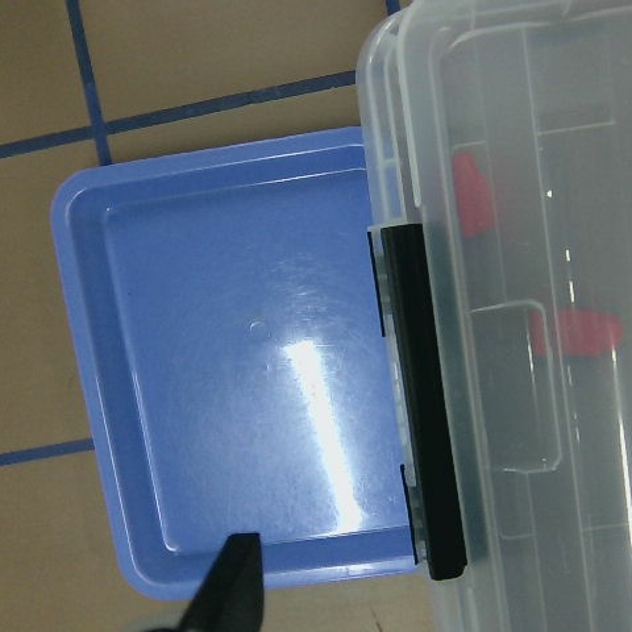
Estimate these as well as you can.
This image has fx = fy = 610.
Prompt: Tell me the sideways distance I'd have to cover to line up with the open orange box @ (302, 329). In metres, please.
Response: I don't see an open orange box.

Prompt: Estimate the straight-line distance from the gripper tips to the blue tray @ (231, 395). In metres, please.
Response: Around 0.355 m

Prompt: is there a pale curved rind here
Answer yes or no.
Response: No

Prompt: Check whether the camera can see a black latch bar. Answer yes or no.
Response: Yes

